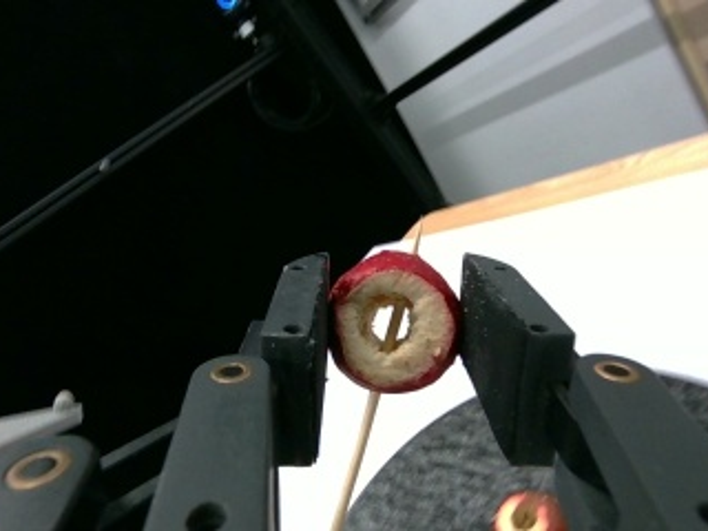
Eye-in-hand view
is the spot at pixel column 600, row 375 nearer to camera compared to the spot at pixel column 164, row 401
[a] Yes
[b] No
a
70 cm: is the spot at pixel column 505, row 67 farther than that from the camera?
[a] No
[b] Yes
b
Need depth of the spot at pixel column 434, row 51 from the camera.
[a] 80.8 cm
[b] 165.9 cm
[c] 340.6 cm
b
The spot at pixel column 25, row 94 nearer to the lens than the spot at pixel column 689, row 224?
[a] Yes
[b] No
b
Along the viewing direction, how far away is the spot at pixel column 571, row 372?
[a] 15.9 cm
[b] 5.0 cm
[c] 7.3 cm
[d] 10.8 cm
c
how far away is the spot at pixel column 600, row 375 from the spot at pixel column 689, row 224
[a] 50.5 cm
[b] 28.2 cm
b
